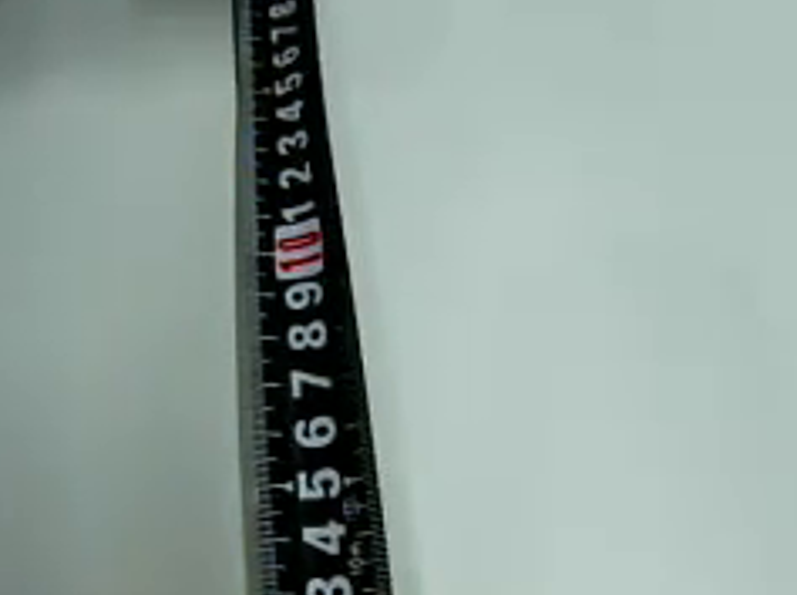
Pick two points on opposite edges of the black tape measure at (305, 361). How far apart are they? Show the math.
Actual span: about 2.1 cm
Edge pixels: (246, 368), (360, 355)
Span in pixels = sqrt((360 - 246)^2 + (368 - 355)^2) = 115 px
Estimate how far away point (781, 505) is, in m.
0.137
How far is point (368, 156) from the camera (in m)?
0.168
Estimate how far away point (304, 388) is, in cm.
12.7
